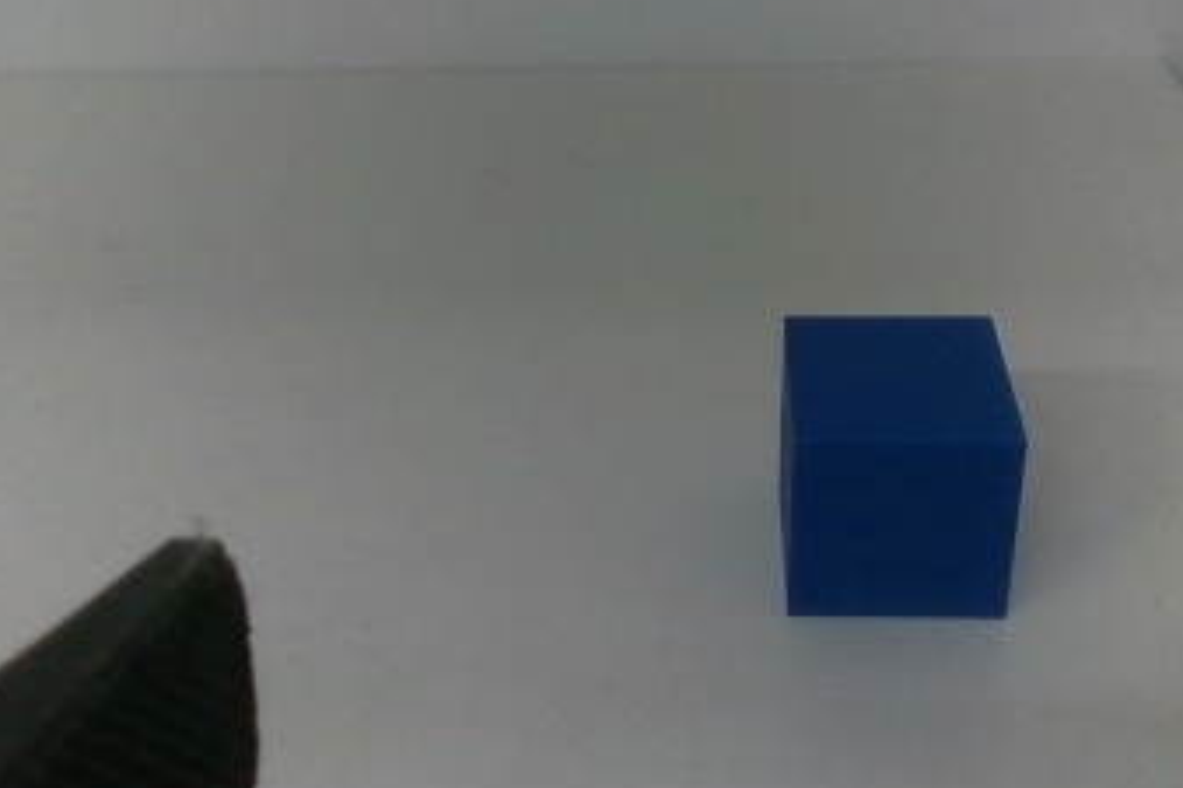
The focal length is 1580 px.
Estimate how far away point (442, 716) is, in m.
0.34
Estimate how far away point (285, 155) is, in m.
0.57
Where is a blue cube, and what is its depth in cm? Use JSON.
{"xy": [897, 467], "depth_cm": 33.3}
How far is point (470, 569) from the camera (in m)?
0.39
